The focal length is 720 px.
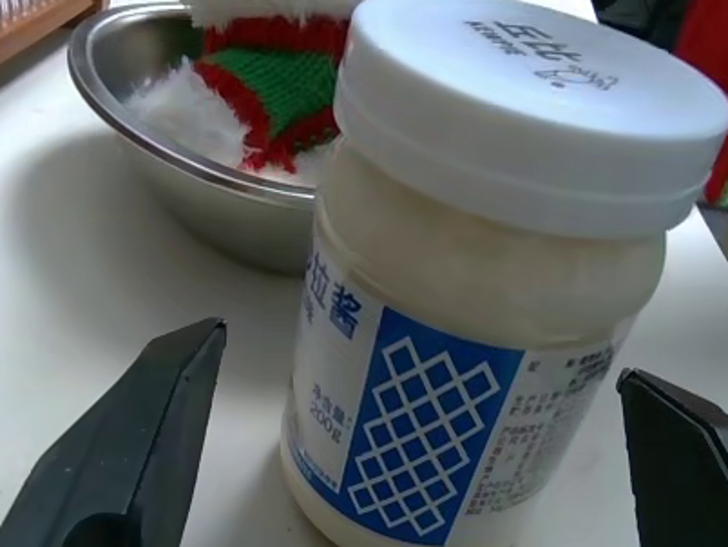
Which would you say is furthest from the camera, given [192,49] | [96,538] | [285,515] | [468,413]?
[192,49]

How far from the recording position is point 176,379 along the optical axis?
0.086 meters

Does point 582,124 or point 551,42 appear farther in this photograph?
point 551,42

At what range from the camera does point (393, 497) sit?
13.0cm

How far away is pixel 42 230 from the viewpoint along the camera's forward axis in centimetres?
22.4

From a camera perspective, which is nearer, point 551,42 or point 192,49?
point 551,42

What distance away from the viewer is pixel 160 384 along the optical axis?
0.084m

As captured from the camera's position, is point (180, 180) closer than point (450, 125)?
No

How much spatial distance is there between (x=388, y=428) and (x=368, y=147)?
4.8cm

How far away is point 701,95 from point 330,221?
0.199 feet

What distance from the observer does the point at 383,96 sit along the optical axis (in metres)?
0.101

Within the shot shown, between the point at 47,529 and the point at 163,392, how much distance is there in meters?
0.021

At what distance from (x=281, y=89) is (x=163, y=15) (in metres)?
0.068

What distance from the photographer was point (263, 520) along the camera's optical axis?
153mm

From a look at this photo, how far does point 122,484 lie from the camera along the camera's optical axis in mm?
69

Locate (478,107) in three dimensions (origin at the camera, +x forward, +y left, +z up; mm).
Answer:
(92, -15, 21)

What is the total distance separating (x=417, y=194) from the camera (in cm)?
10.5

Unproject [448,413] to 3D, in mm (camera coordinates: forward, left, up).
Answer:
(117, -14, -23)

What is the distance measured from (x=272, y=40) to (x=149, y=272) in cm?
8.8

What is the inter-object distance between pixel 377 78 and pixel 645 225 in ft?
0.140

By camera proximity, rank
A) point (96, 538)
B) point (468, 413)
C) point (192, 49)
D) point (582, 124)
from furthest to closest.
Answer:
point (192, 49), point (468, 413), point (582, 124), point (96, 538)

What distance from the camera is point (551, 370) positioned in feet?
0.374

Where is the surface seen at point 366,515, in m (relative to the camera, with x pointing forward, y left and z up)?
(0.135, 0.000, -0.047)
